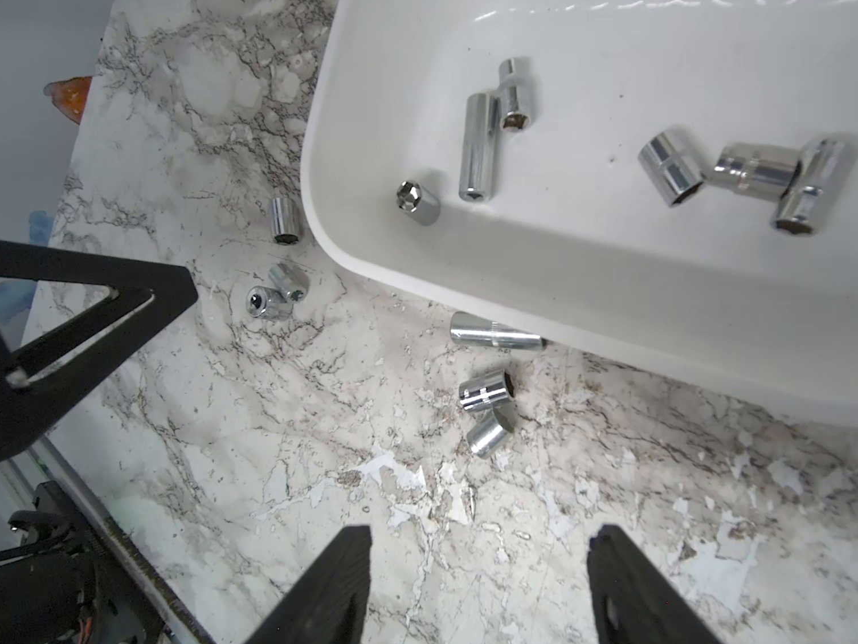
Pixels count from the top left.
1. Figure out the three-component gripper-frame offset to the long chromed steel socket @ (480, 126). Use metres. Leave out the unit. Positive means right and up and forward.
[0.004, 0.089, 0.156]
